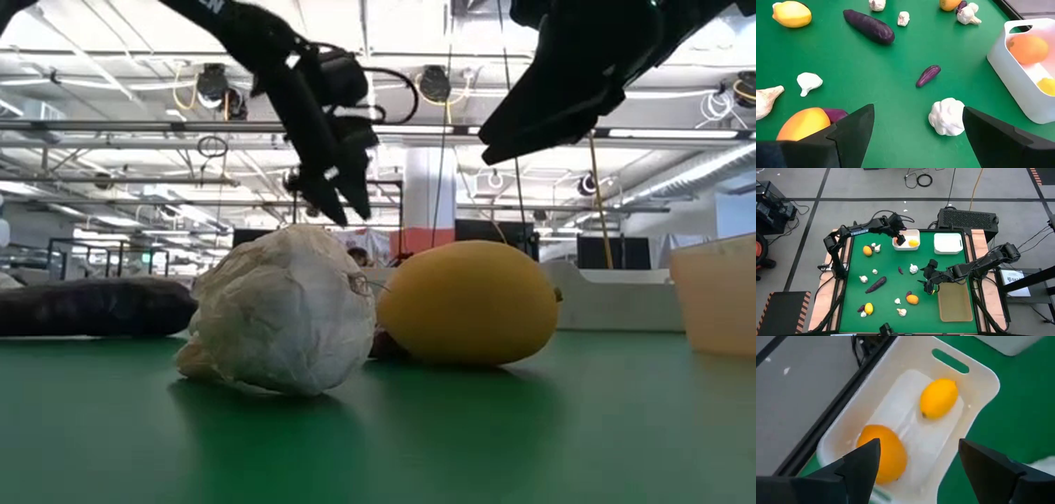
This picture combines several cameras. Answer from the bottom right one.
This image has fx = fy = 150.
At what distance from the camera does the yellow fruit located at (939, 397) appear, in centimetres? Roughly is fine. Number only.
21
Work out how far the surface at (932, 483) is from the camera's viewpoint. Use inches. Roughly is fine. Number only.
9
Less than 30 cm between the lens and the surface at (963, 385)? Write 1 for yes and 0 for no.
1
